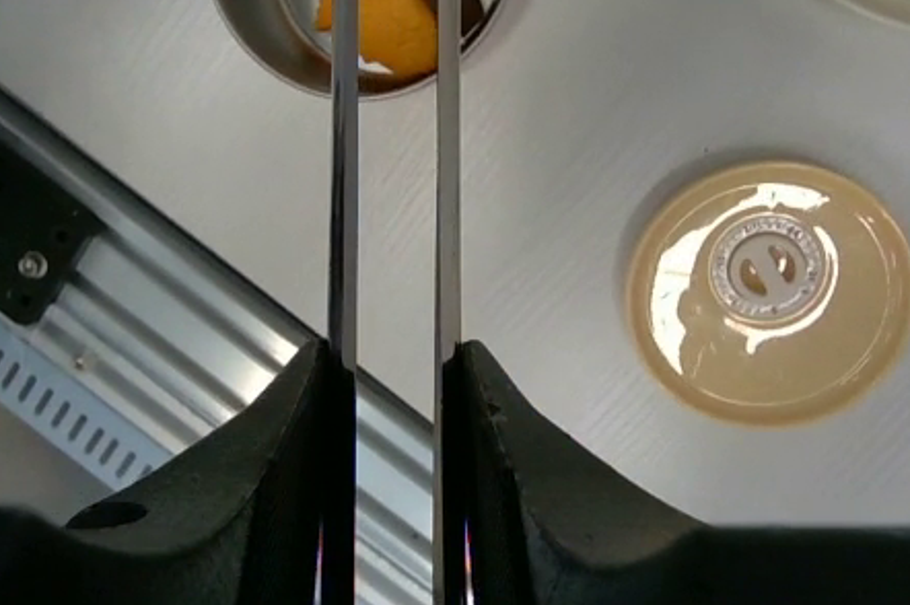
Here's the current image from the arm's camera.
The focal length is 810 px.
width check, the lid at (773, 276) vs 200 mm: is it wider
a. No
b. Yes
a
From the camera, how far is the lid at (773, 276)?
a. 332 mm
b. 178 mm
a
